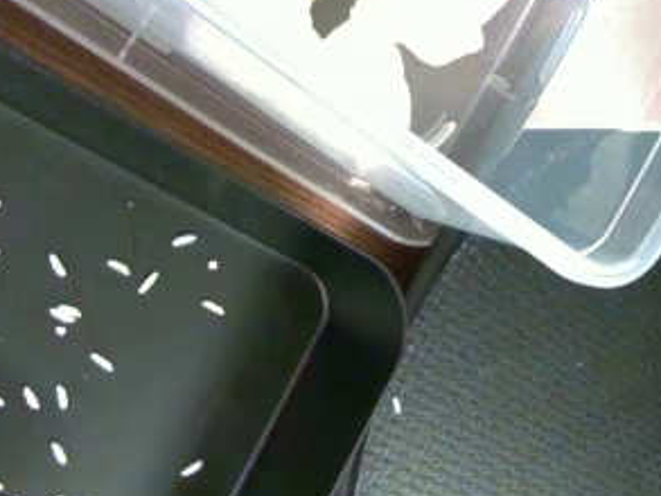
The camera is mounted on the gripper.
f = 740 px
### Which has more distance from the camera: pixel (48,467) or pixel (644,404)?
pixel (644,404)

### Which of pixel (398,68) and pixel (655,377) is at the front, depth-wise?
pixel (398,68)

### What's the range from the camera to the tissue at (393,32)? I need it in inches.
8.8

### Has pixel (368,386) got more than 21 inches of space between it and the camera?
no

### what is distance of pixel (19,240) to the camera
I need it in inches.
8.5

### Report the depth value at pixel (253,156). I need it in inches.
9.3

### I'm wondering how far pixel (644,404) is from the tissue at (393,32). I need it in inches.
7.8

